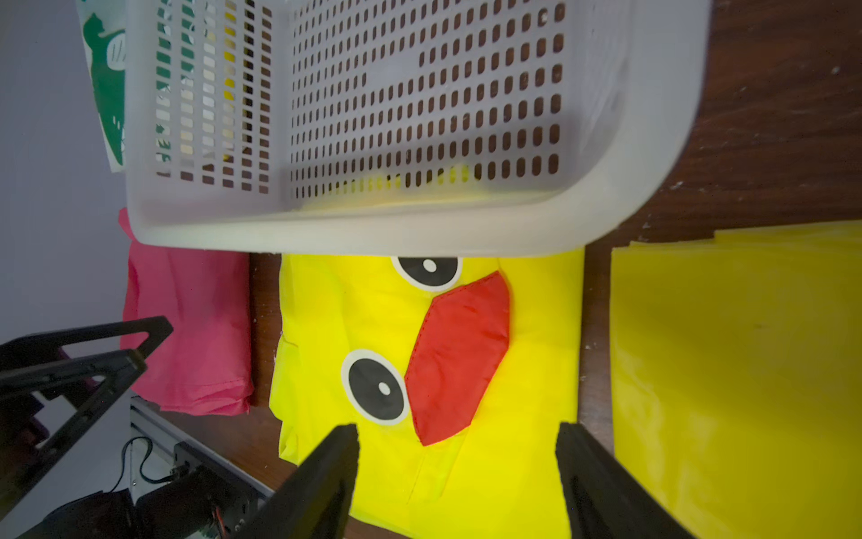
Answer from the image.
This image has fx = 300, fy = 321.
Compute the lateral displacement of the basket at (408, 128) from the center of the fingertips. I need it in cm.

3.0 centimeters left.

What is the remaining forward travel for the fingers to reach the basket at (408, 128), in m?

About 0.190 meters, forward only.

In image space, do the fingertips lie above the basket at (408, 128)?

No.

